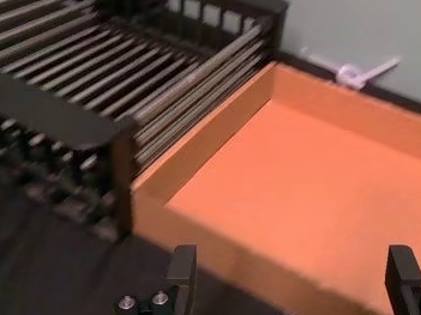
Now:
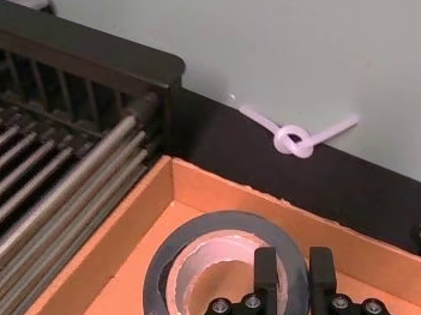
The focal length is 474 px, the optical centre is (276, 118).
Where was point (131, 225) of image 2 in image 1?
[248, 102]
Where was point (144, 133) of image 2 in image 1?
[261, 42]
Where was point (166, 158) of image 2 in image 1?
[273, 63]
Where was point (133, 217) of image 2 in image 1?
[251, 95]
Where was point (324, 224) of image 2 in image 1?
[380, 107]
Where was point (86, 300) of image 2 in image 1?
[222, 139]
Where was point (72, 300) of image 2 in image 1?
[217, 132]
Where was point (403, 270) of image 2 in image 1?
out of view
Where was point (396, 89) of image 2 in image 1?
out of view
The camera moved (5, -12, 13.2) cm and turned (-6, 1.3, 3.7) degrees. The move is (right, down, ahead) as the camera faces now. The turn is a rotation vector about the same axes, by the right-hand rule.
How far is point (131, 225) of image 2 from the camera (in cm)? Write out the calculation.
In image 1: (248, 102)
Lens distortion: small
Without the rotation = (248, 102) rotated by (6, -1.3, -3.7) degrees = (234, 54)
Disparity in y = 54 − 225 = -171 px
Pixels from centre = 54 − 118 = -64 px
Depth = (focal length × move down − pixels from centre × move ahead) ÷ disparity = (474 × (-12) − (-64) × 13.2) ÷ (-171) = (-5688 − (-844.8)) ÷ (-171) = -4843.2 ÷ (-171) = 28.3 cm
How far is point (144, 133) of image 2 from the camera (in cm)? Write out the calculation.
In image 1: (261, 42)
Lens distortion: small
Without the rotation = (261, 42) rotated by (6, -1.3, -3.7) degrees = (243, -9)
Disparity in y = -9 − 133 = -142 px
Pixels from centre = -9 − 118 = -127 px
Depth = (focal length × move down − pixels from centre × move ahead) ÷ disparity = (474 × (-12) − (-127) × 13.2) ÷ (-142) = (-5688 − (-1676.4)) ÷ (-142) = -4011.6 ÷ (-142) = 28.3 cm
